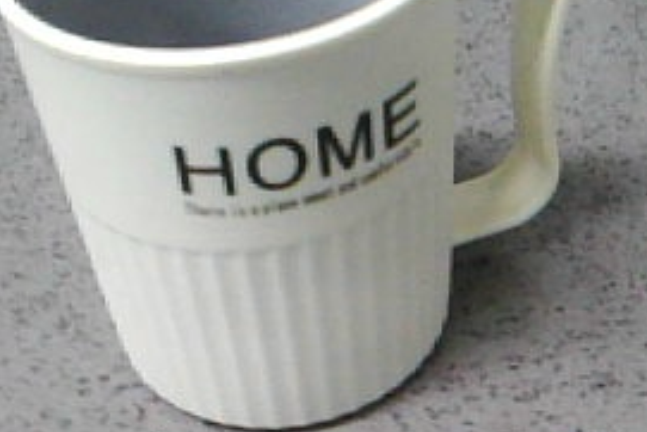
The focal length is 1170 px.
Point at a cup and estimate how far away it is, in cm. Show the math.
Position in the image: (225, 5)
Endpoints: (68, 195), (562, 9)
Span in pixels = √((562 - 68)² + (195 - 9)²) = 528 px
True span ≈ 10.5 cm
Distance from the camera = focal length · true span / span in pixels = 1170 · 10.5 / 528 = 23.3 cm
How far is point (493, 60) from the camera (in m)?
0.342
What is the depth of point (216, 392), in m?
0.242
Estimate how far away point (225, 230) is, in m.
0.207
